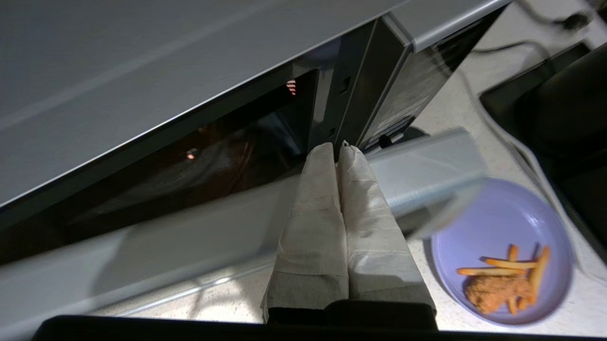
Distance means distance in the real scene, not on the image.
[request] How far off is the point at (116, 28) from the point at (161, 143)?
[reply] 3.1 inches.
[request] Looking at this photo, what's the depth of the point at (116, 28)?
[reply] 7.2 inches.
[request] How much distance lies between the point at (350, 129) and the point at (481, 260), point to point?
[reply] 10.8 inches.
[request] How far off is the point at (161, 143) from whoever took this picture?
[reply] 6.8 inches.
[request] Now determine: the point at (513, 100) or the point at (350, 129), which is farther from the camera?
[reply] The point at (513, 100).
